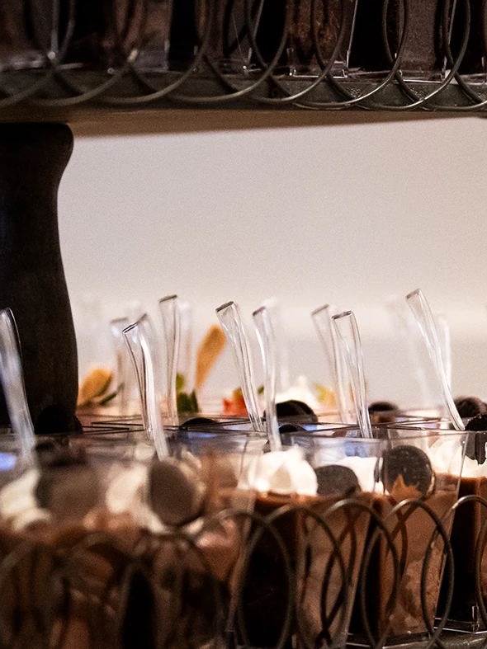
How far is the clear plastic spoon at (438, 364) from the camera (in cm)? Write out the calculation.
Edge pixels: (413, 291), (464, 430)
Actual size across the view ≈ 6.0 cm
Size in the image = sqrt((464 - 413)^2 + (430 - 291)^2) = 148 px
Focal length ≈ 2700 px
Distance = focal length * actual size / size in the image = 2700 * 6.0 / 148 = 109.5 cm
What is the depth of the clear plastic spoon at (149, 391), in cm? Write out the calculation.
Edge pixels: (138, 320), (168, 454)
Actual size across the view ≈ 5.2 cm
Size in the image = sqrt((168 - 138)^2 + (454 - 320)^2) = 137 px
Distance = focal length * actual size / size in the image = 2700 * 5.2 / 137 = 102.5 cm
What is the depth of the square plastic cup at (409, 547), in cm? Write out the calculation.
Edge pixels: (423, 428), (394, 642)
Actual size across the view ≈ 8.2 cm
Size in the image = sqrt((423 - 394)^2 + (642 - 428)^2) = 216 px
Distance = focal length * actual size / size in the image = 2700 * 8.2 / 216 = 102.5 cm
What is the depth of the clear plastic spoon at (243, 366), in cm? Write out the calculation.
Edge pixels: (225, 303), (264, 430)
Actual size across the view ≈ 5.3 cm
Size in the image = sqrt((264 - 225)^2 + (430 - 303)^2) = 133 px
Distance = focal length * actual size / size in the image = 2700 * 5.3 / 133 = 107.6 cm
